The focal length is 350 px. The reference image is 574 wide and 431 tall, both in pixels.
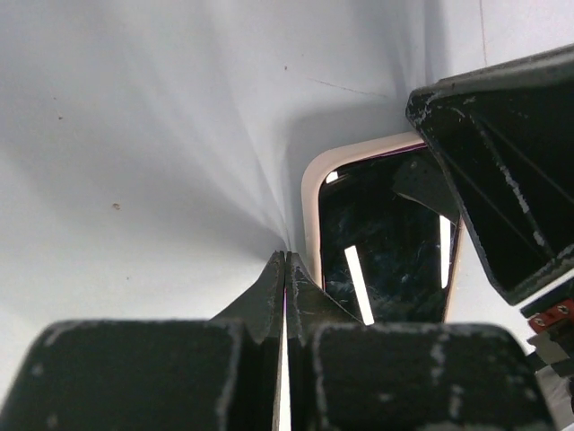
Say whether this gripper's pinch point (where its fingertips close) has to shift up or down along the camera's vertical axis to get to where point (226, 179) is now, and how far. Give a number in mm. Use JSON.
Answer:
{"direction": "up", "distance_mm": 30}

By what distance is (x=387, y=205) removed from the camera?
0.146m

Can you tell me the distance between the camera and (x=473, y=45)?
138 millimetres

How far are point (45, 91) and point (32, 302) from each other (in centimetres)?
7.6

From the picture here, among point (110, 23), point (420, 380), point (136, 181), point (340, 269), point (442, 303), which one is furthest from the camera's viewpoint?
point (442, 303)

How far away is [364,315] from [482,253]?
0.077 m

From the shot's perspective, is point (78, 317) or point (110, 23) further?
point (78, 317)

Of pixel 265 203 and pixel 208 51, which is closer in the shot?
pixel 208 51

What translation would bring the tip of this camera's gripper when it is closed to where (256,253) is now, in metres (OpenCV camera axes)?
(-0.011, -0.001, -0.002)

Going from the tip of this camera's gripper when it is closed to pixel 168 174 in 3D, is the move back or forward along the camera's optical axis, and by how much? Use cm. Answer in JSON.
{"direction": "back", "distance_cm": 2.7}

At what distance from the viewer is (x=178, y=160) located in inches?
4.77

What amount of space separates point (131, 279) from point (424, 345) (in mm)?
126

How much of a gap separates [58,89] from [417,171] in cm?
13.1

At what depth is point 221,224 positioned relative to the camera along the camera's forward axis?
136 mm

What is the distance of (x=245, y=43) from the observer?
11.2cm

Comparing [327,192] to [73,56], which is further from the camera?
[327,192]

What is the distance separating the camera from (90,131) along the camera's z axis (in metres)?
0.109

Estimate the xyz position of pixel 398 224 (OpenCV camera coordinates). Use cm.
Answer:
(4.8, 0.5, 15.1)

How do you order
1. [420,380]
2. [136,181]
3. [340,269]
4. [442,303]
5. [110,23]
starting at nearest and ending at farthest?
1. [420,380]
2. [110,23]
3. [136,181]
4. [340,269]
5. [442,303]

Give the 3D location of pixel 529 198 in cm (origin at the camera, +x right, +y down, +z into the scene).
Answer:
(6.7, -0.4, 9.4)

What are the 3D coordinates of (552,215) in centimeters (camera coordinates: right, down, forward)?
(6.9, 0.1, 8.9)

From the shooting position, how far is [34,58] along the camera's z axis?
0.098m

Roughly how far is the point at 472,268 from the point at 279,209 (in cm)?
12.4

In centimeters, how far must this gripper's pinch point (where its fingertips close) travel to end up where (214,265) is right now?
2.9

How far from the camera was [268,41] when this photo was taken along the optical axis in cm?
11.4

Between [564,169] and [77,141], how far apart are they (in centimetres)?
13.6

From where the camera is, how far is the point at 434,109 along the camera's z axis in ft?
0.387
